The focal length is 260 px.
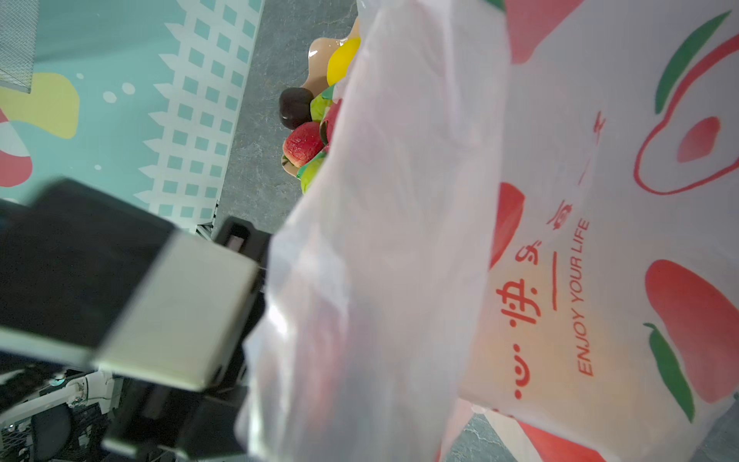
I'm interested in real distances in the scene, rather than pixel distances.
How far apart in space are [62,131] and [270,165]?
1.269ft

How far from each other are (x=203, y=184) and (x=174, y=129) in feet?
0.49

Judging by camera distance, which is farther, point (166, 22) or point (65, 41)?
point (166, 22)

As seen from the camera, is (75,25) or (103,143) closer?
(75,25)

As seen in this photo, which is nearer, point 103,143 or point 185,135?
point 103,143

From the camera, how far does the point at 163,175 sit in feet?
2.11

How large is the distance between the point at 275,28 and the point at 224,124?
276 millimetres

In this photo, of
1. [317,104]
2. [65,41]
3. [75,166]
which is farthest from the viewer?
[75,166]

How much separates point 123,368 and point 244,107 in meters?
0.70

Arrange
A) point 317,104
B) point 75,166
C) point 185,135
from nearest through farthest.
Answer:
point 317,104 < point 75,166 < point 185,135

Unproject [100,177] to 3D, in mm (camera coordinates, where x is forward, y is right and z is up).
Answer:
(560, -569, 88)

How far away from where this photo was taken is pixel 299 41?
525 millimetres

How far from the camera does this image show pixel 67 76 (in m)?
0.48

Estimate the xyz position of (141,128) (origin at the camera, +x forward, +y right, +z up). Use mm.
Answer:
(583, -501, 196)

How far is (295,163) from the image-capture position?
15.61 inches

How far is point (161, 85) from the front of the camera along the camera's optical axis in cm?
58.2

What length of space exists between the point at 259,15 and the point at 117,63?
34.6 cm

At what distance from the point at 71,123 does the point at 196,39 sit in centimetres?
30.0

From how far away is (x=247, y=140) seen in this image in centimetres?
62.1

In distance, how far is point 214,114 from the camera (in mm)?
684

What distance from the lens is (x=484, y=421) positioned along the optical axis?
0.993 ft

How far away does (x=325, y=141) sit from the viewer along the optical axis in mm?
368

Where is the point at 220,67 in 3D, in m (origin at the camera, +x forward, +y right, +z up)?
(0.657, -0.363, 0.364)
